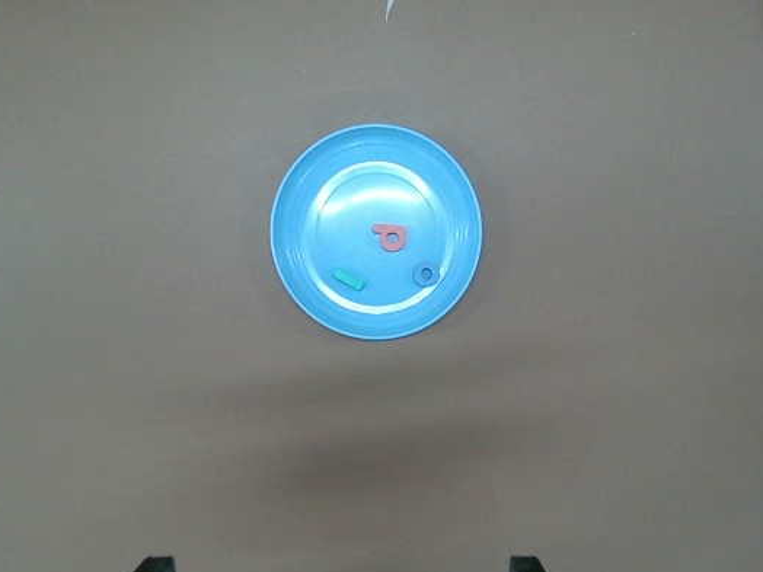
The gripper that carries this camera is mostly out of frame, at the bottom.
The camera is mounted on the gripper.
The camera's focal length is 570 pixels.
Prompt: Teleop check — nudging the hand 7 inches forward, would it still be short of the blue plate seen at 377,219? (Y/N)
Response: Y.

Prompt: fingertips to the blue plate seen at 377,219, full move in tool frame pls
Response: Right: 0.3 inches, then up: 6.3 inches, then forward: 15.5 inches.

